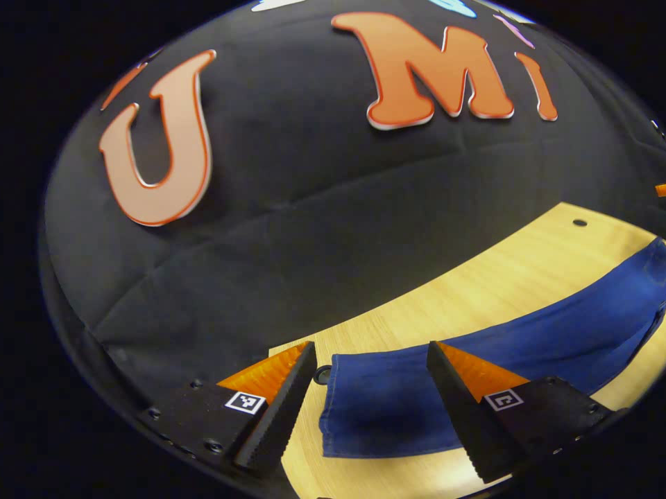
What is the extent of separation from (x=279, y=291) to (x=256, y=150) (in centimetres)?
21.7

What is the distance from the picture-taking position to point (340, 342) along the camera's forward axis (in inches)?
13.07

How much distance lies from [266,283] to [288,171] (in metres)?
0.174

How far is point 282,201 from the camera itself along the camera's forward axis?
239mm

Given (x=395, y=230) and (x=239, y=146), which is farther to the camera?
(x=395, y=230)

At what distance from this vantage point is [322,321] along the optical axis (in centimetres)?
37.0

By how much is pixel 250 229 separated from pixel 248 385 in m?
0.199

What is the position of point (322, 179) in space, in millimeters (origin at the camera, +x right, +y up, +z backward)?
(-13, 87, -235)

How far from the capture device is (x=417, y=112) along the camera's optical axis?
0.686 ft

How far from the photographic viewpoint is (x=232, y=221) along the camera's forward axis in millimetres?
237

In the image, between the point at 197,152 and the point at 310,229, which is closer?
the point at 197,152

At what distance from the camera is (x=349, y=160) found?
9.01 inches

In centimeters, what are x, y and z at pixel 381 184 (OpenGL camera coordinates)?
(5.7, 9.1, -25.4)

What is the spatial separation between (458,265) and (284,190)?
35.0 centimetres

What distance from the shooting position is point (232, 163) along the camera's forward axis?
20.3 cm

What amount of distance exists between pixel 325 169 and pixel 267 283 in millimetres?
189

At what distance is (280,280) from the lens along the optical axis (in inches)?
12.02

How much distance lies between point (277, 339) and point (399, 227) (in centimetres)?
30.8

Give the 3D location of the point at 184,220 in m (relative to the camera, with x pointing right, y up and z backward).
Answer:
(-0.181, 0.040, -0.222)

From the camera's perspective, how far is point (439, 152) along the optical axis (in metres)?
0.242
